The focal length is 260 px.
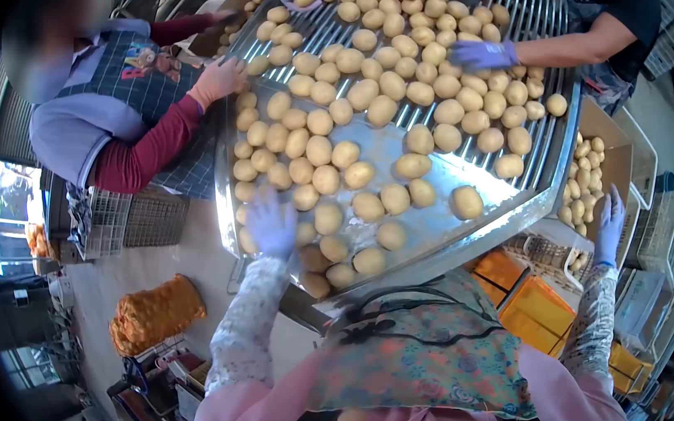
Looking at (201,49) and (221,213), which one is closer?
(221,213)

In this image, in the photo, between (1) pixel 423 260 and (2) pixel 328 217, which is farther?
(2) pixel 328 217

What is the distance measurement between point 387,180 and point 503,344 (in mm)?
422

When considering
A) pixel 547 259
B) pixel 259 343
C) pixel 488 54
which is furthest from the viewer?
pixel 547 259

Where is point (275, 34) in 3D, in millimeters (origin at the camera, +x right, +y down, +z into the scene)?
(-192, -510, 600)

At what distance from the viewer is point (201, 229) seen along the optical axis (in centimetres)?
152.7

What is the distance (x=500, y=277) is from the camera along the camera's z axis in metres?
1.012

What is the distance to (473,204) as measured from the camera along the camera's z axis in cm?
46.0

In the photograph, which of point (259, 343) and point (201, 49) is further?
point (201, 49)

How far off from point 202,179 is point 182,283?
4.226 ft

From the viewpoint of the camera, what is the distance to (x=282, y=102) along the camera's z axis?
23.15 inches

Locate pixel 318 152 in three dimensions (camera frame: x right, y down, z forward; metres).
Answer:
(-0.043, -0.131, 0.566)

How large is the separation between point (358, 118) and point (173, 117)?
0.420 meters

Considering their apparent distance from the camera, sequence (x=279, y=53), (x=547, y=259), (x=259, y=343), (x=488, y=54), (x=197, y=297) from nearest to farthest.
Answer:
(x=259, y=343)
(x=488, y=54)
(x=279, y=53)
(x=547, y=259)
(x=197, y=297)

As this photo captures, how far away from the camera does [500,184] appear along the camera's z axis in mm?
499

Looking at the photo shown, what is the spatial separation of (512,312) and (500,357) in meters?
1.017

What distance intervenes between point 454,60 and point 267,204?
1.769ft

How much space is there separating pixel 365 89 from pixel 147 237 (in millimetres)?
1517

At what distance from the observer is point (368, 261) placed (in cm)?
54.2

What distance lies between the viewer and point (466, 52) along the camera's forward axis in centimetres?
43.9

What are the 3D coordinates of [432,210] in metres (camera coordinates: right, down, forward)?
(0.213, 0.000, 0.539)

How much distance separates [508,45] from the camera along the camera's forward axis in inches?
14.79

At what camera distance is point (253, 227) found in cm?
54.8
